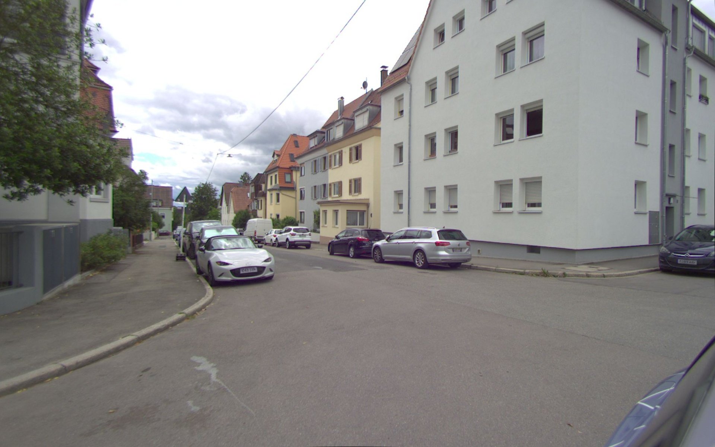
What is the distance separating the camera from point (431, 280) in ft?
32.4

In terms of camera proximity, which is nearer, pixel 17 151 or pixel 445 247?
pixel 17 151

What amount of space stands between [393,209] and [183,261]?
12252 millimetres

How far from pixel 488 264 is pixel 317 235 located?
2409cm

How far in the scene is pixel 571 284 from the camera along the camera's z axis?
9219 mm

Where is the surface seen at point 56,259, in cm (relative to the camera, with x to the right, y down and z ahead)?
(-599, 78, 746)

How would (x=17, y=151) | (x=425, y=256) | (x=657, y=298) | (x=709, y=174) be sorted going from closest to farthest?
(x=17, y=151) → (x=657, y=298) → (x=425, y=256) → (x=709, y=174)

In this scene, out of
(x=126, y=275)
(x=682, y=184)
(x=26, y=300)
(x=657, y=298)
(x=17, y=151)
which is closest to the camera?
(x=17, y=151)

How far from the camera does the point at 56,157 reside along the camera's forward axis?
6430mm

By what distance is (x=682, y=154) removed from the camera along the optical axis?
17.1 metres

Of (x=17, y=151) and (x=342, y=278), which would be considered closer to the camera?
(x=17, y=151)

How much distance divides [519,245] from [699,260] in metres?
5.37

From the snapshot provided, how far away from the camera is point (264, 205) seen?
2624 inches

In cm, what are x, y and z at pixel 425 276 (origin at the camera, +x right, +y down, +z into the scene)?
(207, 157, 1051)

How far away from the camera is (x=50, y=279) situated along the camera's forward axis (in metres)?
7.16

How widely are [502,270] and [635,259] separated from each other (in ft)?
19.0

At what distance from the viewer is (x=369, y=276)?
34.4 ft

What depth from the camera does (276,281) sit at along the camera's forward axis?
32.5ft

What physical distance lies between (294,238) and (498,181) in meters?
16.0

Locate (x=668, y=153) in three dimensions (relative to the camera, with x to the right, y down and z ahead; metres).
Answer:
(13.75, -2.74, 16.11)

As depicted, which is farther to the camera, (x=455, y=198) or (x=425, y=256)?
(x=455, y=198)

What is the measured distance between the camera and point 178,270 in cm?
1273

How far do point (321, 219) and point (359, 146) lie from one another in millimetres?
7248
